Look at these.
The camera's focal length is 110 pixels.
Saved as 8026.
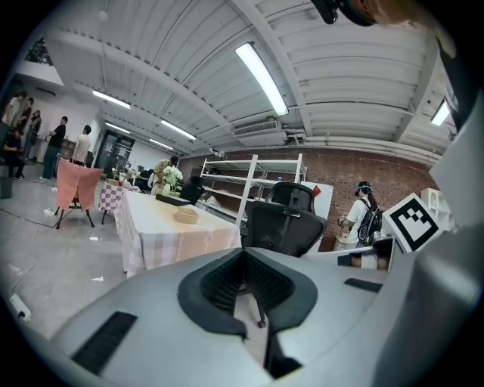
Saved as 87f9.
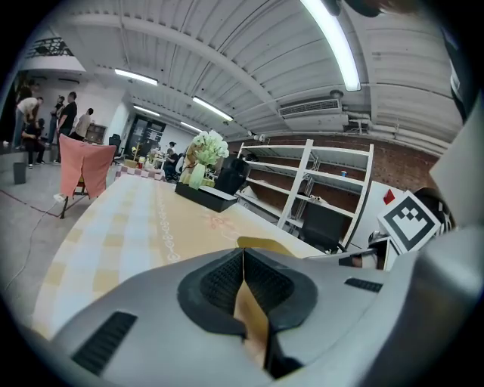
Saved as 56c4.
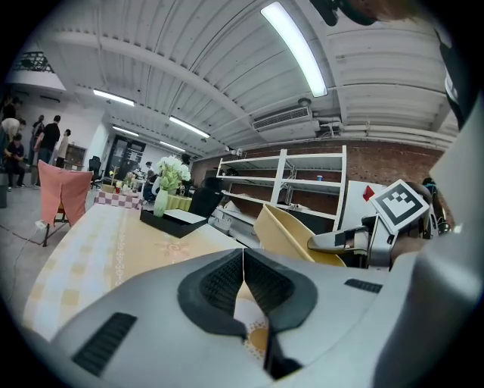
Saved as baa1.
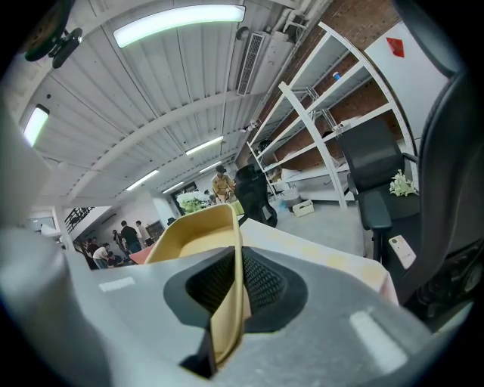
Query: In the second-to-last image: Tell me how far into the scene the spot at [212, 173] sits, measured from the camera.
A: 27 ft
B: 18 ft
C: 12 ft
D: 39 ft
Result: C
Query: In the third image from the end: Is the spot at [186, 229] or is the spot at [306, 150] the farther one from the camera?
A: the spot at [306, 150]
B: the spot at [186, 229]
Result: A
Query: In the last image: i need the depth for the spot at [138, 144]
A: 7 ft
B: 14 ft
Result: A
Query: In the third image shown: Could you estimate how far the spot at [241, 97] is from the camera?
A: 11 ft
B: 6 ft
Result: B
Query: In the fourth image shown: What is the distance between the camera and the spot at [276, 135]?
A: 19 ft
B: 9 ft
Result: B
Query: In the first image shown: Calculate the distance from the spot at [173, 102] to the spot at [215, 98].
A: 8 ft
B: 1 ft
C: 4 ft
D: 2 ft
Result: C
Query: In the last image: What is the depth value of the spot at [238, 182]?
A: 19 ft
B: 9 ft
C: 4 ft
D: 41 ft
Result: C
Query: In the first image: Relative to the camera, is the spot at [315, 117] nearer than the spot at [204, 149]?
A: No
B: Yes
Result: B
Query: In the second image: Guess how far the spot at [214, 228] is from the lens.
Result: 1 ft
